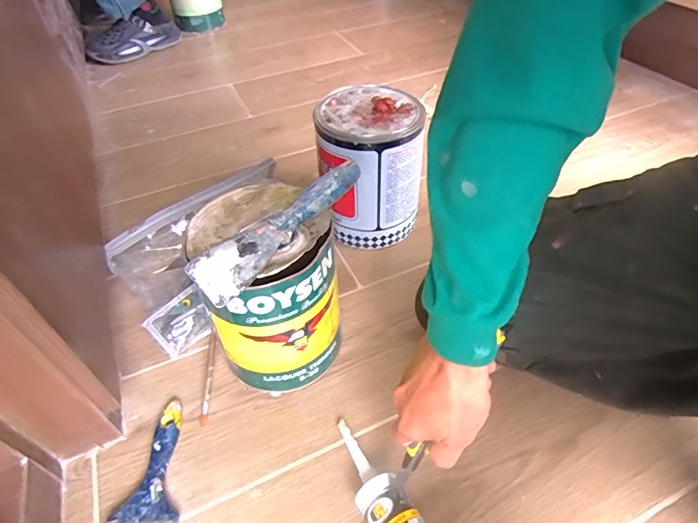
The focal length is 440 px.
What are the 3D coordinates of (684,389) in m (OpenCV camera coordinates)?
(0.354, 0.135, 0.465)

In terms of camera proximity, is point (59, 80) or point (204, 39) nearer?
point (59, 80)

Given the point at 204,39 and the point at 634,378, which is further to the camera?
the point at 204,39

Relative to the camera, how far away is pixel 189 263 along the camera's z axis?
1.431ft

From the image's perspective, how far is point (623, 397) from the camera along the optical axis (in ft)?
1.651

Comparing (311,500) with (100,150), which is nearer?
(311,500)

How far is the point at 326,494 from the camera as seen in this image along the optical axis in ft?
1.560

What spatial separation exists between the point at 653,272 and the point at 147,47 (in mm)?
1431

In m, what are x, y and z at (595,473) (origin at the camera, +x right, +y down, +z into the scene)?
(0.271, 0.232, 0.484)

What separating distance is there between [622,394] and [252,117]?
0.938 meters

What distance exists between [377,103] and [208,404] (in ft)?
1.570

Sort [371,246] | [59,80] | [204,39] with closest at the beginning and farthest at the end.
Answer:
[371,246], [59,80], [204,39]

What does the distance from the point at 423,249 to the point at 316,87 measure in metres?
0.663

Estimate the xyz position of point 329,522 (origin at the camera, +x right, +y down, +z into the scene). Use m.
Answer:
(-0.020, 0.271, 0.458)

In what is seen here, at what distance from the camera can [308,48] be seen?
1.364m

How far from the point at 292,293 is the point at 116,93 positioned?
1.042 m

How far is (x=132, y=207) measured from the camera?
844mm

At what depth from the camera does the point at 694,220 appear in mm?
380

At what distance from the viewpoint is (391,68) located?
4.081 ft

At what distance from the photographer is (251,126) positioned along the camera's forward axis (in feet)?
3.430

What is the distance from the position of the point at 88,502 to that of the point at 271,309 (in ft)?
0.978

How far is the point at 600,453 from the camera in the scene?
1.634ft

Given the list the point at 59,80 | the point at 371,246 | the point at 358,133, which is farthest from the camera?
the point at 59,80
